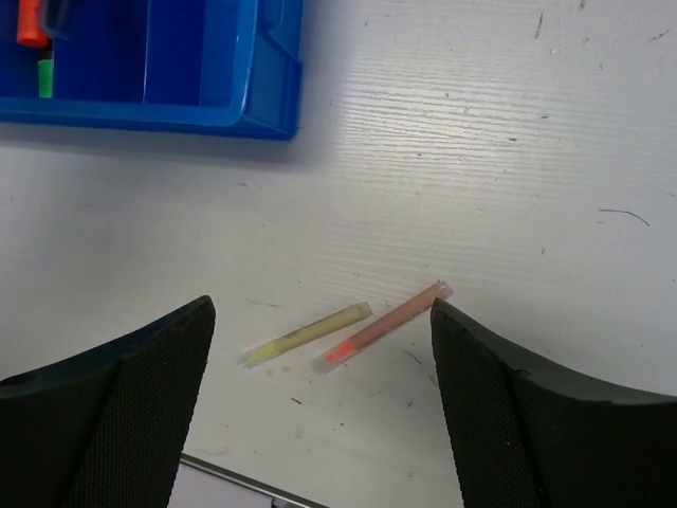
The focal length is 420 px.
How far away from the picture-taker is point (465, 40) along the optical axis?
0.866ft

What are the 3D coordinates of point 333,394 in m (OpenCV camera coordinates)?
(-0.004, 0.103, 0.320)

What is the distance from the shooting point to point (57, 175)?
1.269 ft

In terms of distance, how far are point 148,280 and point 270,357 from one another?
0.132 m

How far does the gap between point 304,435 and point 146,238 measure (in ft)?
0.706

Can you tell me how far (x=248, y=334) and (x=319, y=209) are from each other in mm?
120

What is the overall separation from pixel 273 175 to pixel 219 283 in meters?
0.100

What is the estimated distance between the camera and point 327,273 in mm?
311

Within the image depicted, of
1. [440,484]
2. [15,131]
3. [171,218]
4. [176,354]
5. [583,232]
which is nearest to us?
[176,354]

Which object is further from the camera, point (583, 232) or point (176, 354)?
point (583, 232)

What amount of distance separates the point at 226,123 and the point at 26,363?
379 mm

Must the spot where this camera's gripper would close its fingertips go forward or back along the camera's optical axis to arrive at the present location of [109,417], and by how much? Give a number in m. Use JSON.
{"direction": "back", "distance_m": 0.067}

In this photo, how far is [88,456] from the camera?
7.5 centimetres

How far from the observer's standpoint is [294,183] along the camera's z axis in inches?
12.27

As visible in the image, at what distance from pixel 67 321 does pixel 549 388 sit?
45.2cm

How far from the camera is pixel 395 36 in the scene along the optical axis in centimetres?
27.7

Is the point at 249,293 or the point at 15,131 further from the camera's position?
the point at 15,131

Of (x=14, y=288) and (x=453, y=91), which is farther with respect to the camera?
(x=14, y=288)

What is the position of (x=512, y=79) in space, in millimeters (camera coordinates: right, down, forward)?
(109, -113, 258)

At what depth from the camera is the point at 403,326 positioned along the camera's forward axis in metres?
0.297

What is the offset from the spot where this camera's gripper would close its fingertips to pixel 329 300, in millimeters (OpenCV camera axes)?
(-1, 13, 163)

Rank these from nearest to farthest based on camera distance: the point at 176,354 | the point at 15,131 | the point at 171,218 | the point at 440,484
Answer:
1. the point at 176,354
2. the point at 440,484
3. the point at 171,218
4. the point at 15,131

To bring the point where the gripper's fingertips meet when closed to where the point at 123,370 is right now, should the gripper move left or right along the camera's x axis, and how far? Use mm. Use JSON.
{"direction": "left", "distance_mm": 40}

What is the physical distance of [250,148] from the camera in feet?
1.051

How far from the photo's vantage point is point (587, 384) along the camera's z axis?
0.076 metres

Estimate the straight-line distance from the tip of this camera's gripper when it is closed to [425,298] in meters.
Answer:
0.152

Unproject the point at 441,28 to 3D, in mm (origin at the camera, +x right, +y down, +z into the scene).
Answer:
(67, -151, 268)
